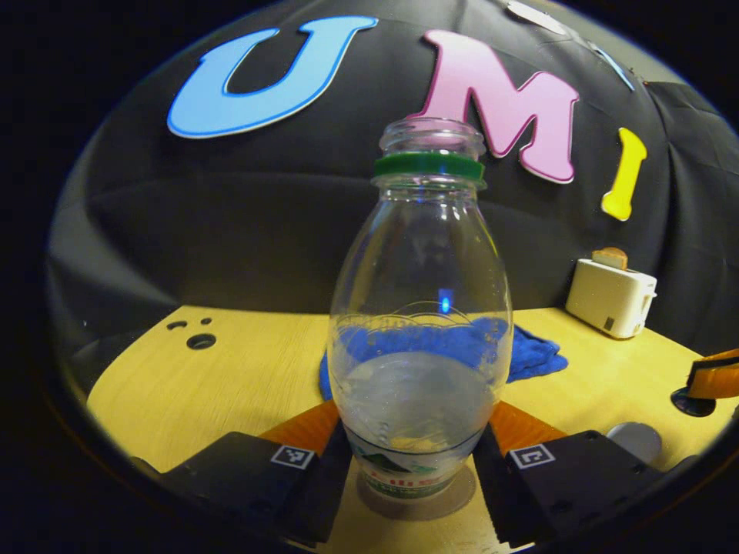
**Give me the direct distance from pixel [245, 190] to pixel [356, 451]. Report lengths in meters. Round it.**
0.36

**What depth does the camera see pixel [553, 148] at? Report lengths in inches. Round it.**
12

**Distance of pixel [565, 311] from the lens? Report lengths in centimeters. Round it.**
50

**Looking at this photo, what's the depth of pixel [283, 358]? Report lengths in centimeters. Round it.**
32

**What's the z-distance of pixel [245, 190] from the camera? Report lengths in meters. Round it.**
0.30

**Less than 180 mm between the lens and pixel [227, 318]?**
No

